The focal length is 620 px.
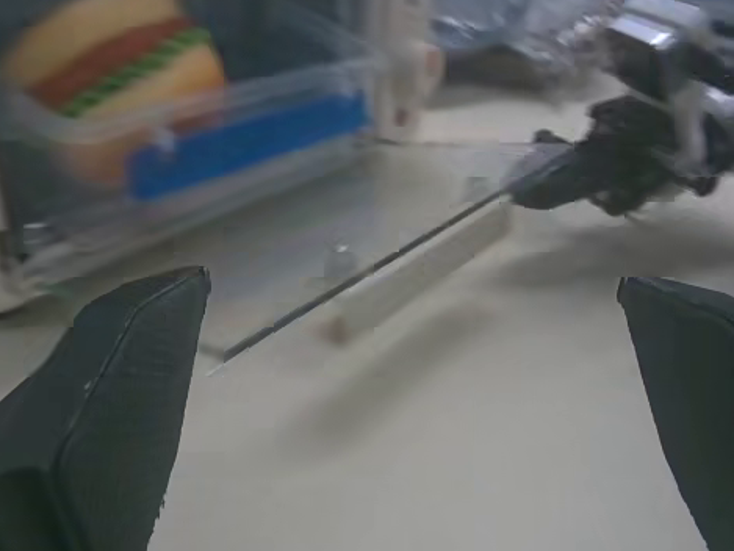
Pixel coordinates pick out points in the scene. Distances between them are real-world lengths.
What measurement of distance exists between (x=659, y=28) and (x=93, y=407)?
334mm

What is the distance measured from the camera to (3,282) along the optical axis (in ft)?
0.88

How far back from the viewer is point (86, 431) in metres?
0.06

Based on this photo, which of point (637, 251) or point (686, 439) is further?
point (637, 251)

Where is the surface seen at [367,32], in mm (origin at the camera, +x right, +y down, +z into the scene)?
(0, -163, 406)

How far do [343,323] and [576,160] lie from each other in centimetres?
17.0

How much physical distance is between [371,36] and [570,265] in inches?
7.81

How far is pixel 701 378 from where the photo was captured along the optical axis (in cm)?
7.8

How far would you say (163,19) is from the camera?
290 mm

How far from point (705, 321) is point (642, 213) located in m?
0.38

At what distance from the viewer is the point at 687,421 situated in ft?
0.26

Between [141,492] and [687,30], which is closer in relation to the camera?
[141,492]

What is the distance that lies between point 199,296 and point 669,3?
32.6 cm

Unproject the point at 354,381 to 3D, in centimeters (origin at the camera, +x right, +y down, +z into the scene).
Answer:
(-0.6, 4.8, 28.6)

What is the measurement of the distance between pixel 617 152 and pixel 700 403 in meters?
0.31

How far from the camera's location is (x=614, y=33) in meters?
0.32

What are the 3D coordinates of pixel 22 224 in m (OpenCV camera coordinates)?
(-0.150, -0.022, 0.269)

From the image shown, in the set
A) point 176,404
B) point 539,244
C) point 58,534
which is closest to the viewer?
point 58,534

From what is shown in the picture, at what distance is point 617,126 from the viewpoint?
354mm

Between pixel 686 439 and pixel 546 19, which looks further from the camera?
pixel 546 19

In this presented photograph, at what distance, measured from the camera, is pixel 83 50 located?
268mm

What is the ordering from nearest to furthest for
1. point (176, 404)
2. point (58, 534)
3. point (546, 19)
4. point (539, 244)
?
point (58, 534) → point (176, 404) → point (539, 244) → point (546, 19)

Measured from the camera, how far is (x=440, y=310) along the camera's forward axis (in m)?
0.33
